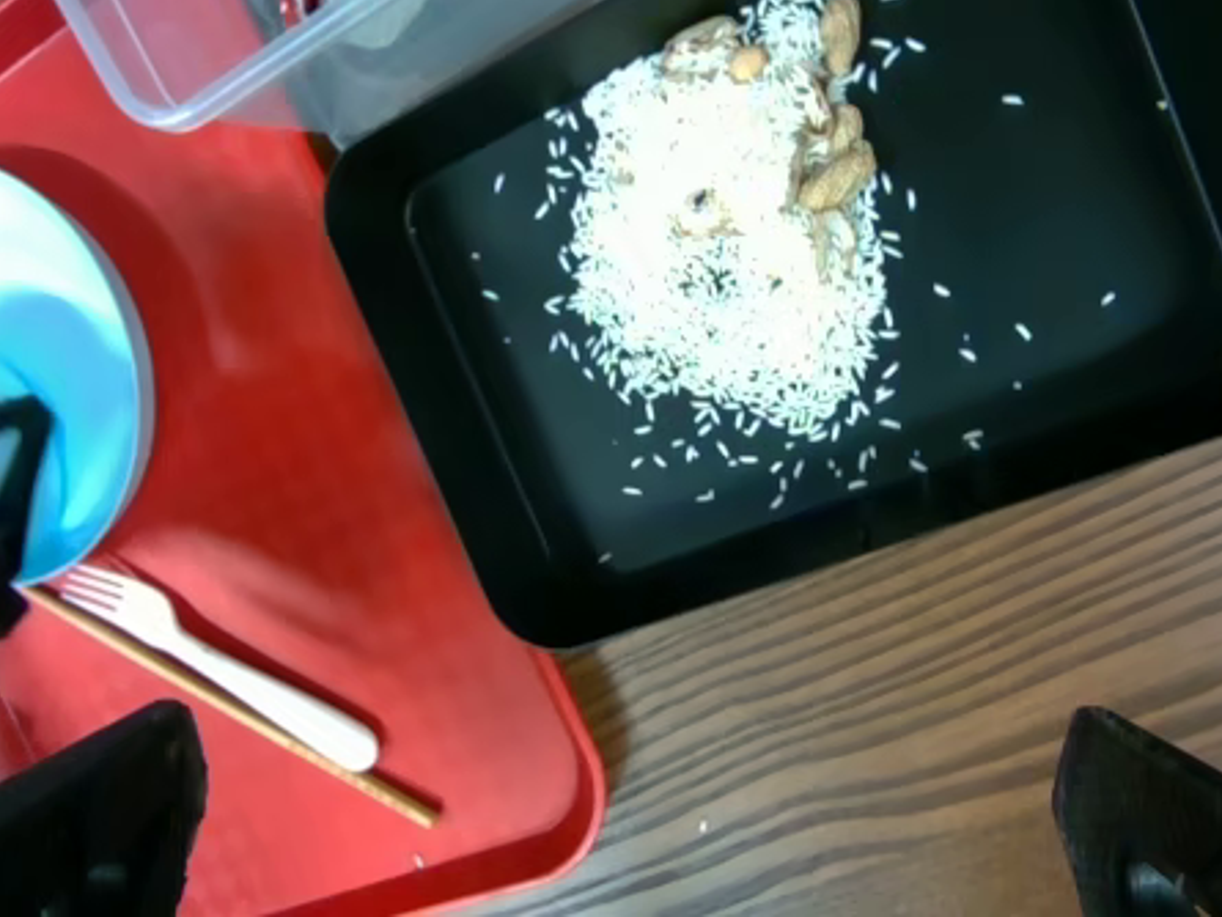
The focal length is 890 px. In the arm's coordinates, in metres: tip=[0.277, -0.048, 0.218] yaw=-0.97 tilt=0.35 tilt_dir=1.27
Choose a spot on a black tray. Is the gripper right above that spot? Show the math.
Black tray: at (1121, 188)
Where the gripper would land: (776, 425)
Error right in the picture ≈ 0.103 m
Error up in the picture ≈ 0.080 m
Picture right, in the arm's axes = (cos(yaw), sin(yaw)) = (cos(-0.97), sin(-0.97)) = (0.565, -0.825)
Picture up, in the arm's axes = (-sin(yaw), cos(yaw)) = (0.825, 0.565)
Move = error right × picture right + error up × picture up = 0.103 × (0.565, -0.825) + 0.080 × (0.825, 0.565) = (0.124, -0.040) m
Target = tip + move = (0.277, -0.048) + (0.124, -0.040) = (0.401, -0.088) m
Distance to move = √(0.124² + (-0.040)²) = 0.130 m
Lined up (within 0.02 m)? 0.130 ≥ 0.02, so no
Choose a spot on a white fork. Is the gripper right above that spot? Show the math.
White fork: at (102, 591)
Where the gripper would land: (776, 425)
Error right in the picture ≈ -0.295 m
Error up in the picture ≈ -0.089 m
Picture right, in the arm's axes = (cos(yaw), sin(yaw)) = (cos(-0.97), sin(-0.97)) = (0.565, -0.825)
Picture up, in the arm's axes = (-sin(yaw), cos(yaw)) = (0.825, 0.565)
Move = error right × picture right + error up × picture up = -0.295 × (0.565, -0.825) + (-0.089) × (0.825, 0.565) = (-0.240, 0.193) m
Target = tip + move = (0.277, -0.048) + (-0.240, 0.193) = (0.037, 0.145) m
Distance to move = √((-0.240)² + 0.193²) = 0.308 m
Lined up (within 0.02 m)? 0.308 ≥ 0.02, so no
